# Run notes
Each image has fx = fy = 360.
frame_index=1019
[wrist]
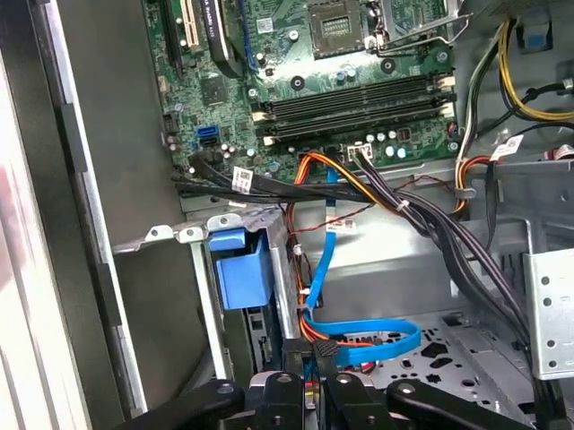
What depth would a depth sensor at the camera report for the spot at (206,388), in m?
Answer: The camera sees the spot at (206,388) at a depth of 0.108 m.
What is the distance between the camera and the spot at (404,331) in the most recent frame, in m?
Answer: The spot at (404,331) in the most recent frame is at a depth of 0.203 m.
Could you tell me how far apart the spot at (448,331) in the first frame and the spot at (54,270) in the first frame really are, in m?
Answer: Measured in 3D, the distance from the spot at (448,331) in the first frame to the spot at (54,270) in the first frame is 0.293 m.
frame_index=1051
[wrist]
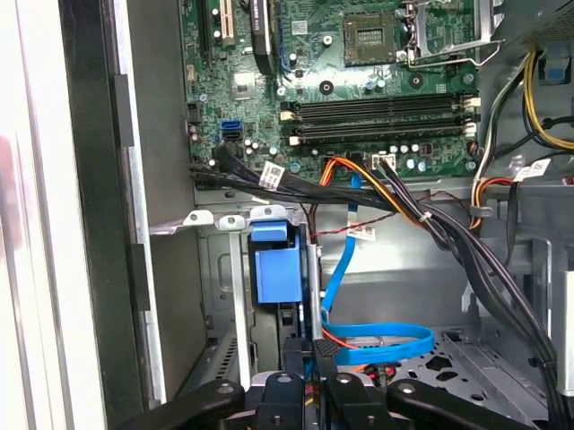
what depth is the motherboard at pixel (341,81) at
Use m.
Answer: The camera's distance to the motherboard at pixel (341,81) comes out to 0.303 m.
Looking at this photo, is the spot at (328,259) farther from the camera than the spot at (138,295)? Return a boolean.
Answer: True
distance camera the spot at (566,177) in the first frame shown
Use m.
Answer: The range from the camera to the spot at (566,177) in the first frame shown is 0.175 m.
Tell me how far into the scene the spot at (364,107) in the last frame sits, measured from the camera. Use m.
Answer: From the lens, the spot at (364,107) in the last frame is about 0.299 m away.
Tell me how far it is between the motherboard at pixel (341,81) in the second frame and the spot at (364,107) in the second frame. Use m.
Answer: Measured in 3D, the distance from the motherboard at pixel (341,81) in the second frame to the spot at (364,107) in the second frame is 0.031 m.
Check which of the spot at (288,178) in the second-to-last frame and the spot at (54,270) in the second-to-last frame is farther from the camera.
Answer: Measured from the camera, the farther of the spot at (288,178) in the second-to-last frame and the spot at (54,270) in the second-to-last frame is the spot at (288,178) in the second-to-last frame.
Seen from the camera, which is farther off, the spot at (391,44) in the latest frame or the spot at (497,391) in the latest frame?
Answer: Checking the spot at (391,44) in the latest frame against the spot at (497,391) in the latest frame, the farther from the camera turns out to be the spot at (391,44) in the latest frame.
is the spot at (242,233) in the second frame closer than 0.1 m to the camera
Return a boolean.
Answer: False
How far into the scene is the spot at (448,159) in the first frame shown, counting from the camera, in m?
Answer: The picture puts the spot at (448,159) in the first frame shown at a depth of 0.304 m.
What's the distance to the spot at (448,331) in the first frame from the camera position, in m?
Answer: The camera sees the spot at (448,331) in the first frame at a depth of 0.302 m.
